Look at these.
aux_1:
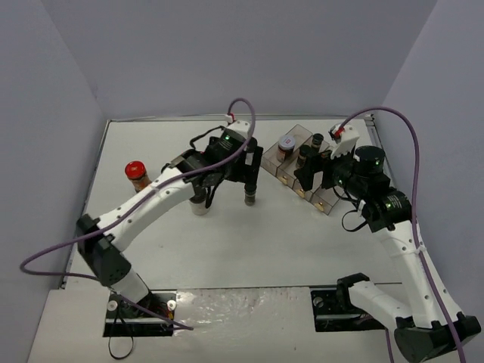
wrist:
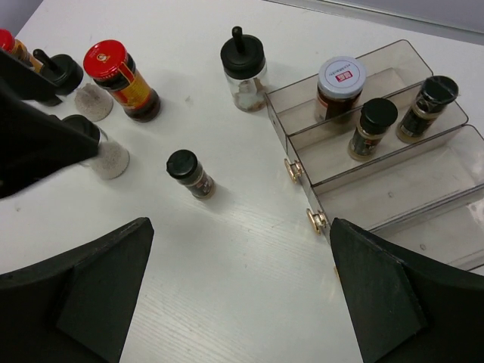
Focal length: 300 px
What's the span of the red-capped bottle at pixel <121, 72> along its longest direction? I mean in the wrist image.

approximately 140 millimetres

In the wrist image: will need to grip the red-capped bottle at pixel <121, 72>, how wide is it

approximately 55 millimetres

